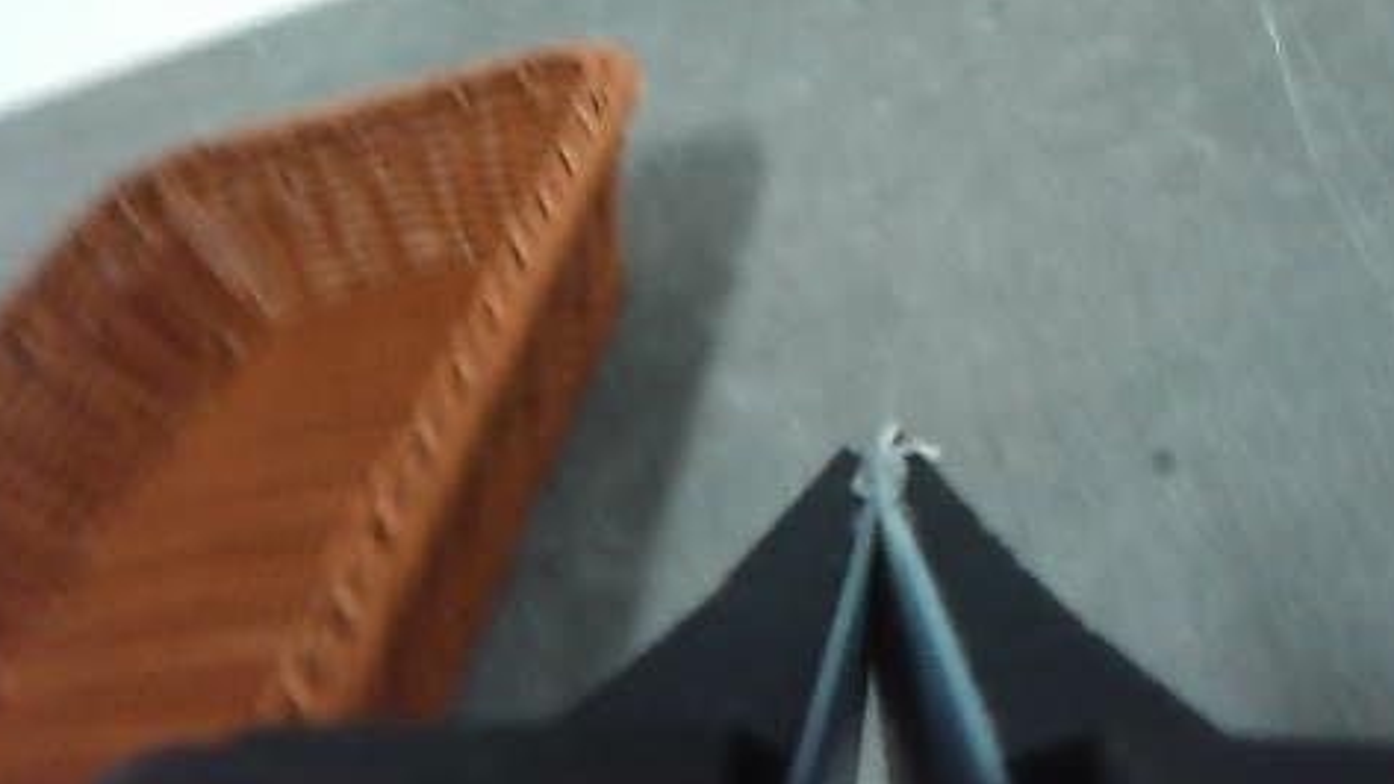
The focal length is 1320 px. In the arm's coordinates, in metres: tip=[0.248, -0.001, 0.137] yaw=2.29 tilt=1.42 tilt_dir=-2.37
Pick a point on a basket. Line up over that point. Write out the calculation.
Basket: pixel (281, 372)
Spot straight below the gripper: below the picture
Error right in the picture: about -0.229 m
Error up in the picture: about 0.233 m
Picture right, in the arm's axes = (cos(yaw), sin(yaw)) = (cos(2.29), sin(2.29)) = (-0.659, 0.752)
Picture up, in the arm's axes = (-sin(yaw), cos(yaw)) = (-0.752, -0.659)
Move = error right * picture right + error up * picture up = -0.229 * (-0.659, 0.752) + 0.233 * (-0.752, -0.659) = (-0.024, -0.326) m
New position = tip + move = (0.248, -0.001) + (-0.024, -0.326) = (0.224, -0.327) m
Distance to move = sqrt((-0.024)^2 + (-0.326)^2) = 0.327 m
Lined up already (within 0.02 m)? 0.327 >= 0.02, so no
